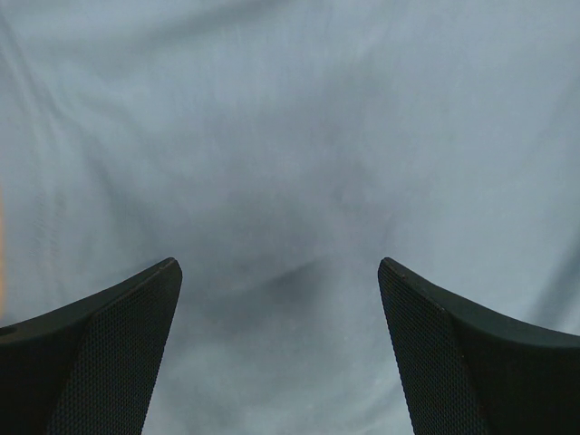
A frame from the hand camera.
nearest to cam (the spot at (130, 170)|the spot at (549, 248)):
The spot at (130, 170)
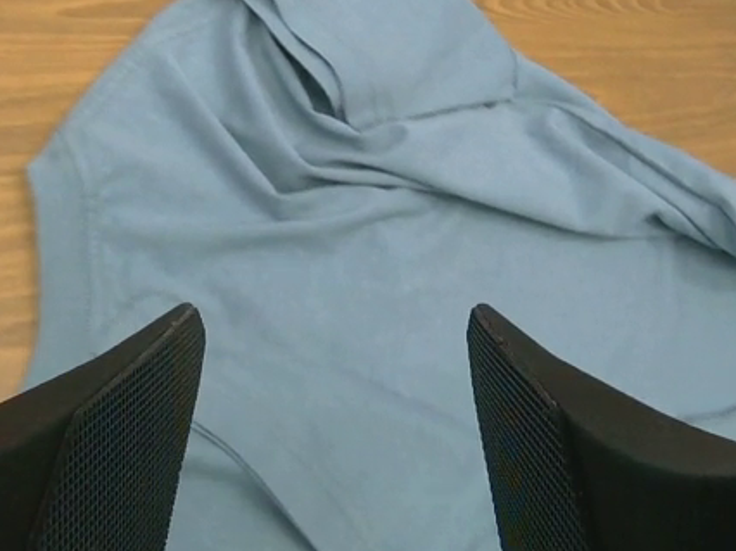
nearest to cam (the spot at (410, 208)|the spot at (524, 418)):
The spot at (524, 418)
